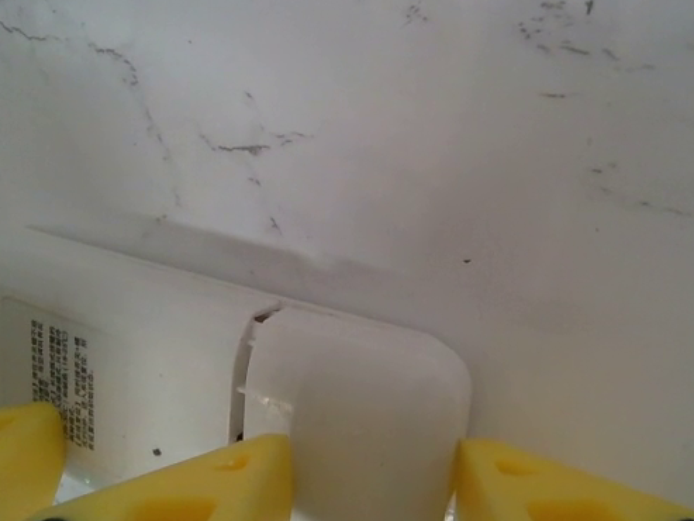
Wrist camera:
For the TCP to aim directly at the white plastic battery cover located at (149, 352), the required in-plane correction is 4 centimetres to the left and 1 centimetre up.
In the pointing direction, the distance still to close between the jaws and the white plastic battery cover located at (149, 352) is 2 centimetres.
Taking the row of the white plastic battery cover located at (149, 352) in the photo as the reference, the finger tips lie below it.
